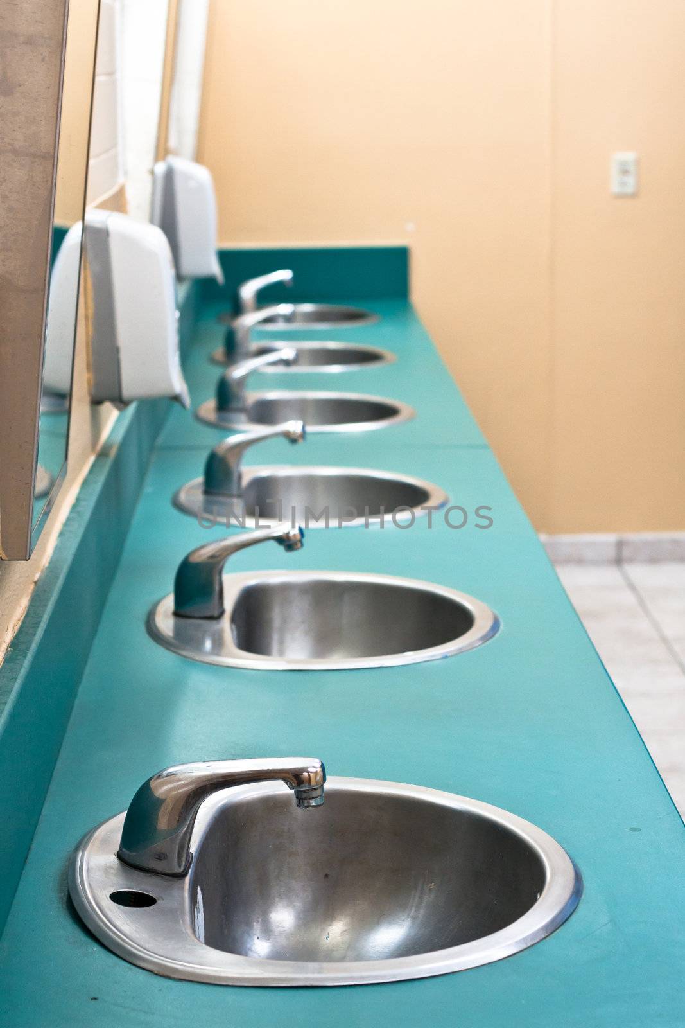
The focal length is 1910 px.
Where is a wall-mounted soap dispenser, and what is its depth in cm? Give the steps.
Position in the image: (131, 311)
Edges: (119, 215), (144, 398)
Size in the image = sqrt((144 - 119)^2 + (398 - 215)^2) = 185 px
True size ≈ 24.6 cm
Distance from the camera = focal length * true size / size in the image = 1910 * 24.6 / 185 = 254.0 cm
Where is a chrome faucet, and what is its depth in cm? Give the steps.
Position in the image: (185, 798)
Edges: (121, 839), (314, 757)
Size in the image = sqrt((314 - 121)^2 + (839 - 757)^2) = 210 px
True size ≈ 18.9 cm
Distance from the camera = focal length * true size / size in the image = 1910 * 18.9 / 210 = 171.9 cm
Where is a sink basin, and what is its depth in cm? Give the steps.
Position in the image: (329, 888)
Edges: (74, 901), (580, 876)
Size in the image = sqrt((580 - 74)^2 + (901 - 876)^2) = 507 px
True size ≈ 49.8 cm
Distance from the camera = focal length * true size / size in the image = 1910 * 49.8 / 507 = 187.6 cm
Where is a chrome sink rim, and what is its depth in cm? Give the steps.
Position in the image: (212, 965)
Edges: (77, 908), (578, 899)
Size in the image = sqrt((578 - 77)^2 + (908 - 899)^2) = 501 px
True size ≈ 43.3 cm
Distance from the camera = focal length * true size / size in the image = 1910 * 43.3 / 501 = 165.1 cm
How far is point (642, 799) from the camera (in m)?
1.86
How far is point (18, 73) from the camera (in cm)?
154.8
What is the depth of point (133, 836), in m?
1.73
